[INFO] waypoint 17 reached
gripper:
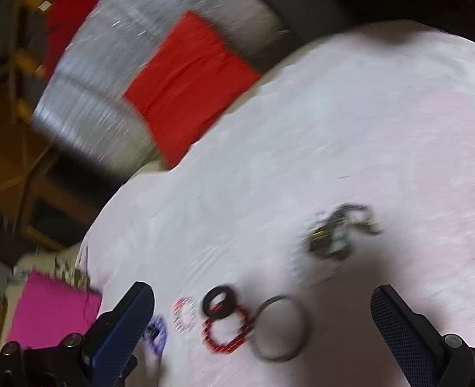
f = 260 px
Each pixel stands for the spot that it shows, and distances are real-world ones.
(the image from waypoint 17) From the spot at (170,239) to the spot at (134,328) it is 39 cm.
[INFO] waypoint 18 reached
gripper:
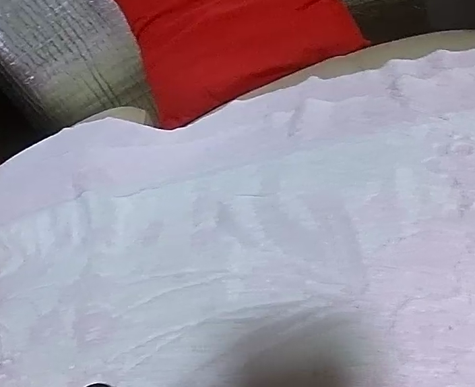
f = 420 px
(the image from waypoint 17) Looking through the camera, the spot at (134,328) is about 9 cm away.
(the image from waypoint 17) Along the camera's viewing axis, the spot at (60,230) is 114 cm out.
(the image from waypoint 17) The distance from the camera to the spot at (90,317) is 64 cm.
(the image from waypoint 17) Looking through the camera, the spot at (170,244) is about 46 cm away.
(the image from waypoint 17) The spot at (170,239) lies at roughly 47 cm from the camera.
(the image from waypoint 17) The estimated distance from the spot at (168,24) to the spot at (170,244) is 77 cm.
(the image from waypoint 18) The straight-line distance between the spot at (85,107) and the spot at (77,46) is 18 cm.
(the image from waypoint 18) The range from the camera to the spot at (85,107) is 105 cm.
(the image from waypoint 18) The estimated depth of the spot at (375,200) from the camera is 32 cm.
